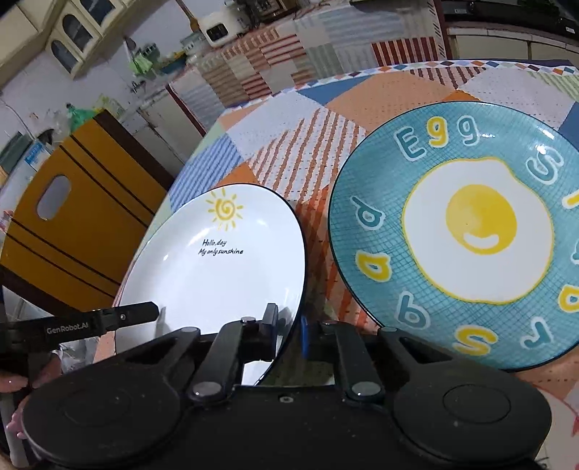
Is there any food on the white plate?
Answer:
No, it's empty.
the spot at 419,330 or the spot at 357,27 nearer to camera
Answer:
Looks like the spot at 419,330.
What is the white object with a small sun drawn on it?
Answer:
It is a white plate with a sun and some writing on it.
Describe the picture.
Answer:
A black gripper reaches toward a white plate with a sun design, next to a blue plate with a fried egg design, on a table with a patchwork-patterned cloth.
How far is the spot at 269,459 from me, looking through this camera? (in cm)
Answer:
The spot at 269,459 sits about 3.8 cm away.
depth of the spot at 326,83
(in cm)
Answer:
It's roughly 33.9 cm from the lens.
